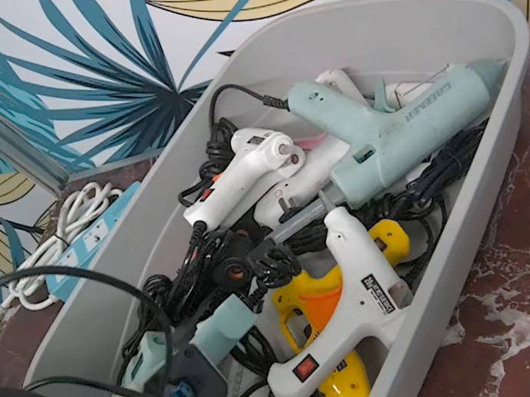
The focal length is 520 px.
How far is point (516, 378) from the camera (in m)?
0.346
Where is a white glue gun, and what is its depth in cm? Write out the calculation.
Position in the image: (266, 155)
Opposite edges: (184, 216), (287, 135)
Apparent span = √((287 − 184)² + (216 − 135)²) = 131 px
True span ≈ 11.3 cm
Depth = focal length × true span / apparent span = 520 × 11.3 / 131 = 44.9 cm
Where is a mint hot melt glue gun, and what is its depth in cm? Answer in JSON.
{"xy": [390, 138], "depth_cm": 41.0}
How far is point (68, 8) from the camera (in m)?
0.593
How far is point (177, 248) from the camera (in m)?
0.544
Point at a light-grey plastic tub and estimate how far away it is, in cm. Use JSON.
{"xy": [390, 39], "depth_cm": 50.3}
